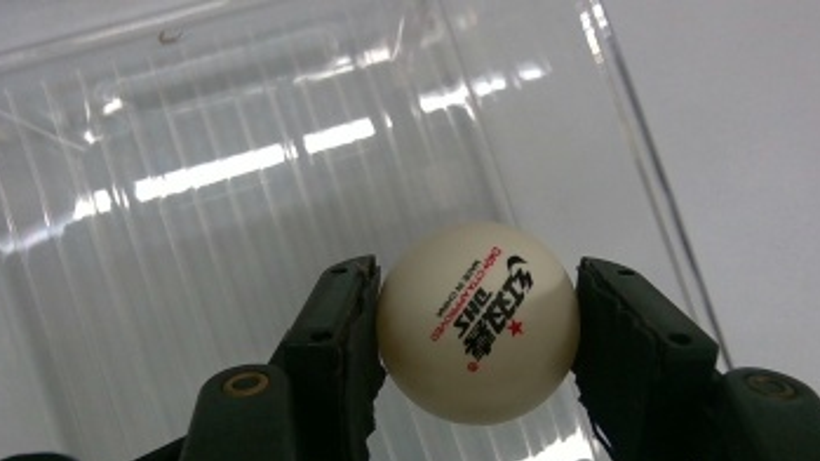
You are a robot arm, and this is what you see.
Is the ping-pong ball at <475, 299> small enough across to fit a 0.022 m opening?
No

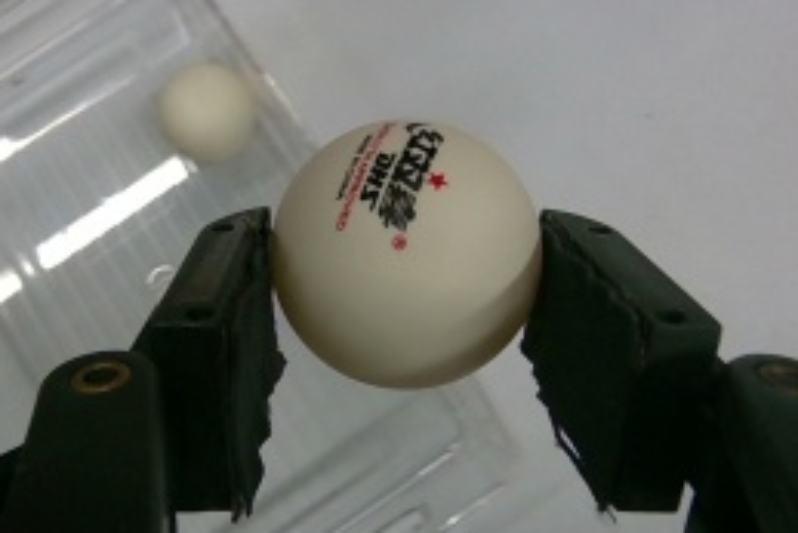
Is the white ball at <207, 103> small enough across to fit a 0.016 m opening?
No

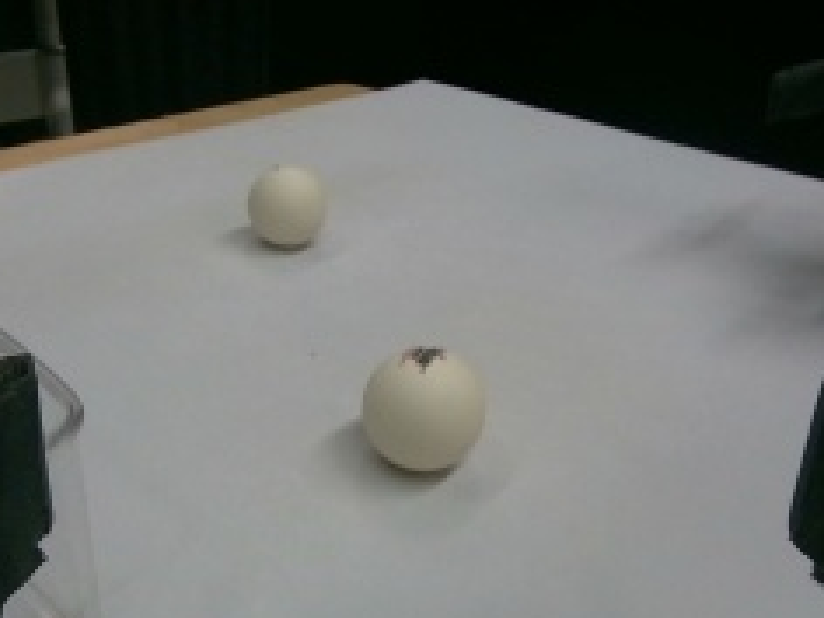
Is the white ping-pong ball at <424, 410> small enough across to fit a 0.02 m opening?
No

